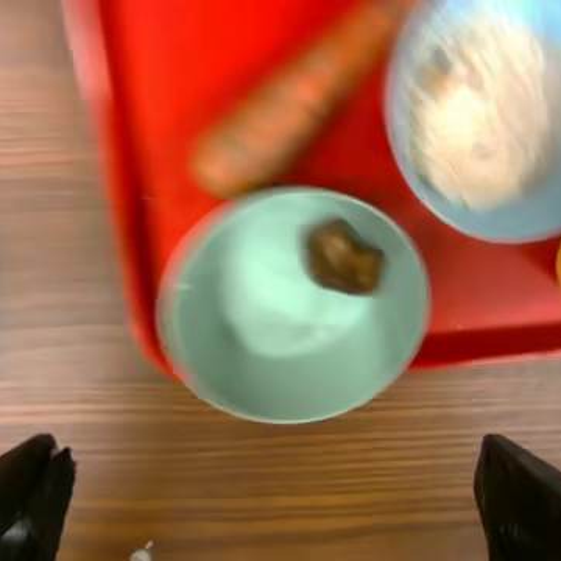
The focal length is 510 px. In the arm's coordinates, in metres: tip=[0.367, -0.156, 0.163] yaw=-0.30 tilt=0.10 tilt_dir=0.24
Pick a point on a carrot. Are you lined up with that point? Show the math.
Carrot: pixel (289, 102)
Spot straight below the gripper: (242, 222)
Error right in the image ≈ 0.020 m
Error up in the image ≈ 0.055 m
Image right, in the arm's axes = (cos(yaw), sin(yaw)) = (cos(-0.30), sin(-0.30)) = (0.955, -0.296)
Image up, in the arm's axes = (-sin(yaw), cos(yaw)) = (0.296, 0.955)
Move = error right * image right + error up * image up = 0.020 * (0.955, -0.296) + 0.055 * (0.296, 0.955) = (0.035, 0.047) m
New position = tip + move = (0.367, -0.156) + (0.035, 0.047) = (0.402, -0.109) m
Distance to move = sqrt(0.035^2 + 0.047^2) = 0.059 m
Lined up (within 0.02 m)? 0.059 >= 0.02, so no
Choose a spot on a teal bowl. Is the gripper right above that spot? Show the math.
Teal bowl: pixel (273, 318)
Spot straight below the gripper: (242, 222)
Error right in the image ≈ 0.016 m
Error up in the image ≈ -0.058 m
Image right, in the arm's axes = (cos(yaw), sin(yaw)) = (cos(-0.30), sin(-0.30)) = (0.955, -0.296)
Image up, in the arm's axes = (-sin(yaw), cos(yaw)) = (0.296, 0.955)
Move = error right * image right + error up * image up = 0.016 * (0.955, -0.296) + (-0.058) * (0.296, 0.955) = (-0.002, -0.060) m
New position = tip + move = (0.367, -0.156) + (-0.002, -0.060) = (0.365, -0.216) m
Distance to move = sqrt((-0.002)^2 + (-0.060)^2) = 0.060 m
Lined up (within 0.02 m)? 0.060 >= 0.02, so no
